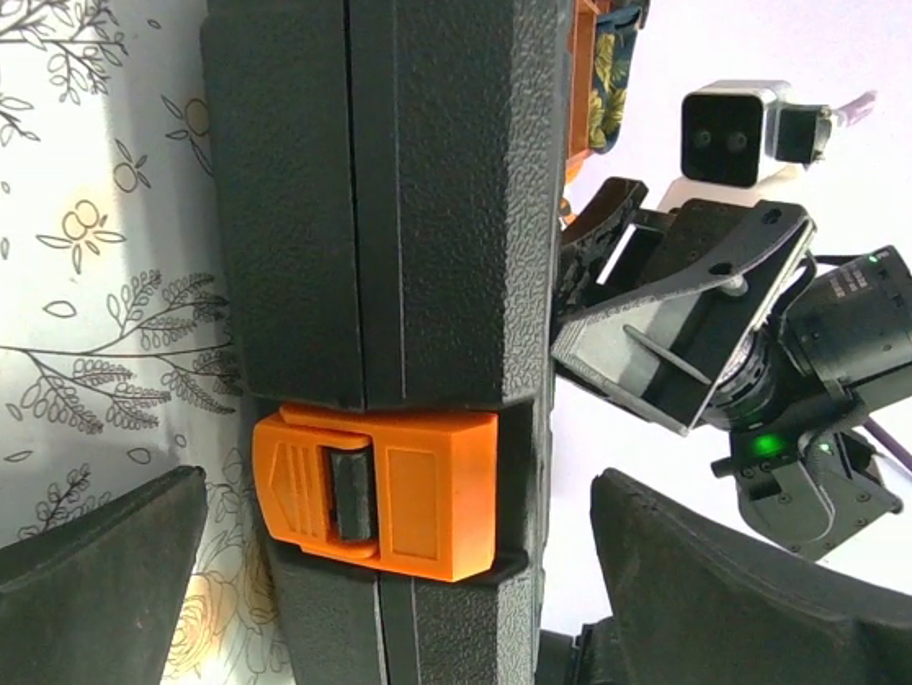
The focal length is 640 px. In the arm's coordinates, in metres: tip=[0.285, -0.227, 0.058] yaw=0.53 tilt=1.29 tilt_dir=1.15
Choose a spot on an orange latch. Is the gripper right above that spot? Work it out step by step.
Orange latch: at (433, 458)
Where the gripper would land: (396, 479)
Error right in the picture ≈ -0.018 m (measured in the arm's xy plane; from this camera angle, the point appears right of the landing spot)
Error up in the picture ≈ 0.014 m
Picture right, in the arm's axes = (cos(yaw), sin(yaw)) = (cos(0.53), sin(0.53)) = (0.863, 0.506)
Picture up, in the arm's axes = (-sin(yaw), cos(yaw)) = (-0.506, 0.863)
Move = error right * picture right + error up * picture up = -0.018 * (0.863, 0.506) + 0.014 * (-0.506, 0.863) = (-0.023, 0.003) m
New position = tip + move = (0.285, -0.227) + (-0.023, 0.003) = (0.262, -0.224) m
Length of the move = sqrt((-0.023)^2 + 0.003^2) = 0.023 m
Lined up (within 0.02 m)? 0.023 >= 0.02, so no
